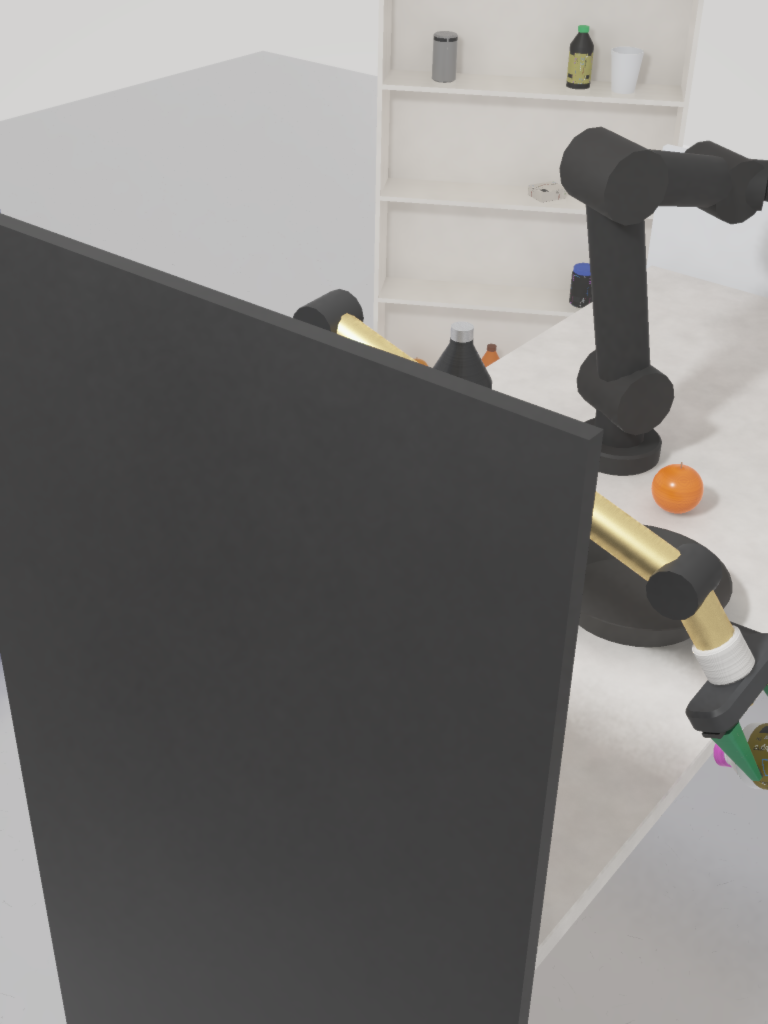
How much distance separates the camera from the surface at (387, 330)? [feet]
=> 13.3 feet
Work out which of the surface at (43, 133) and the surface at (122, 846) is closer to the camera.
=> the surface at (122, 846)
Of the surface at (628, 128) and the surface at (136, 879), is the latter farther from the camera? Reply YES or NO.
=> NO
